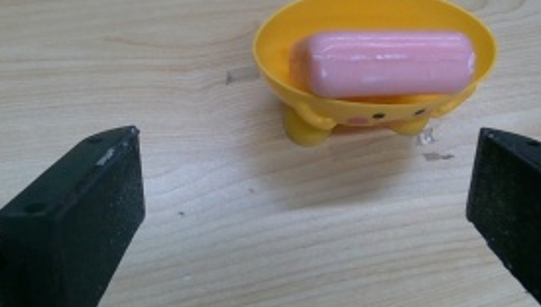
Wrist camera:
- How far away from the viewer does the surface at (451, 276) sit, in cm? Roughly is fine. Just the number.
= 22
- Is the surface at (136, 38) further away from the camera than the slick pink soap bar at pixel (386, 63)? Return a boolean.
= True
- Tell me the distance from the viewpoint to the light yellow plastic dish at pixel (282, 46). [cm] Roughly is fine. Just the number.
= 22
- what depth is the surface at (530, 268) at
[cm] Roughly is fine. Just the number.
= 8
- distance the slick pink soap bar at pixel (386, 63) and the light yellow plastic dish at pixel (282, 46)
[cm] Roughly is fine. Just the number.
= 6
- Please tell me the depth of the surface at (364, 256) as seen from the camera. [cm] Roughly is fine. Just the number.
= 22
